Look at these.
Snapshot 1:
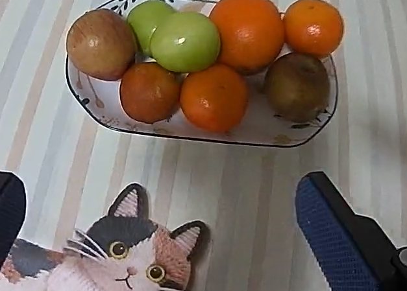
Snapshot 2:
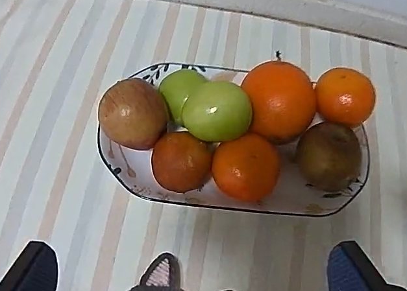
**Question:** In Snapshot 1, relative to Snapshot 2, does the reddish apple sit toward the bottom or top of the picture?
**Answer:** top

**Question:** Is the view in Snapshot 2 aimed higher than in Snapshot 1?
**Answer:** yes

